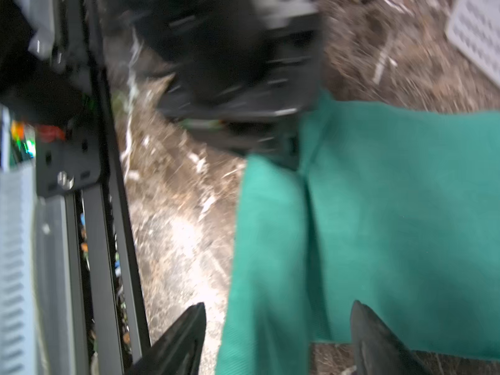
- Q: lateral offset of the teal cloth near (421, 219) from the end effector's fingertips. Give it in mm.
- 130 millimetres to the right
- remaining fingertip advance to the teal cloth near (421, 219)? Give it in mm.
- ~97 millimetres
